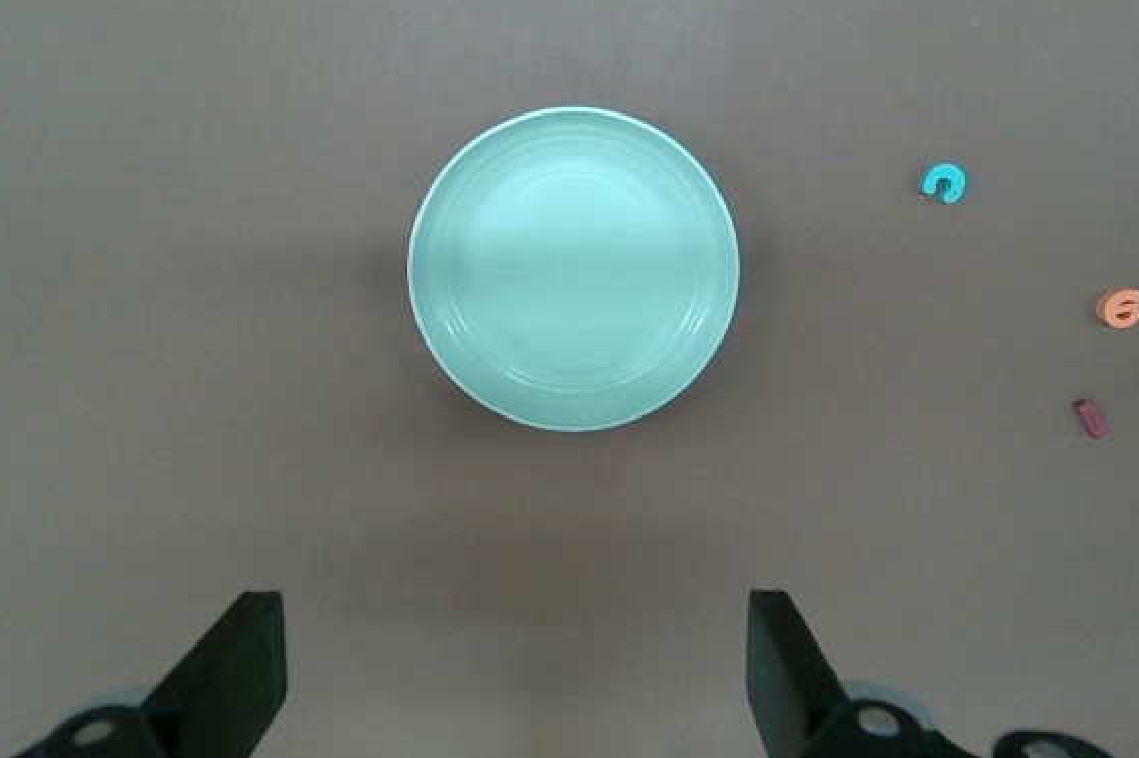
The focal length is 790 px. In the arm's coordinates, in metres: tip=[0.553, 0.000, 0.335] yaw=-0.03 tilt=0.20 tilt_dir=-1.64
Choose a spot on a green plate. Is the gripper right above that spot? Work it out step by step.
Green plate: at (574, 268)
Going straight down, the gripper lands at: (554, 258)
Offset right in the picture ≈ 0.013 m
Offset up in the picture ≈ -0.007 m
Picture right, in the arm's axes = (cos(yaw), sin(yaw)) = (cos(-0.03), sin(-0.03)) = (1.000, -0.030)
Picture up, in the arm's axes = (-sin(yaw), cos(yaw)) = (0.030, 1.000)
Move = offset right × picture right + offset up × picture up = 0.013 × (1.000, -0.030) + (-0.007) × (0.030, 1.000) = (0.013, -0.007) m
New position = tip + move = (0.553, 0.000) + (0.013, -0.007) = (0.566, -0.007) m
Length of the move = √(0.013² + (-0.007)²) = 0.015 m
Lined up (within 0.02 m)? 0.015 < 0.02, so yes
